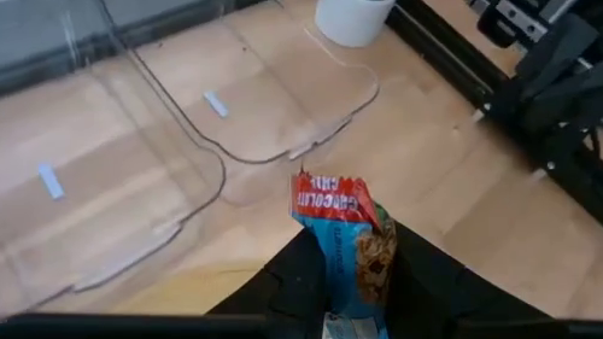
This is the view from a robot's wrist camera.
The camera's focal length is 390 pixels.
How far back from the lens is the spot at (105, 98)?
16.1 inches.

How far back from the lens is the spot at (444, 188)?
18.1 inches.

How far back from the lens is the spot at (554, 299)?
16.7 inches.

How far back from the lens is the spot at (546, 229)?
18.4 inches.

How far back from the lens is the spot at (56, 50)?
15.7 inches.

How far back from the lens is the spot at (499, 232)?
17.7 inches.

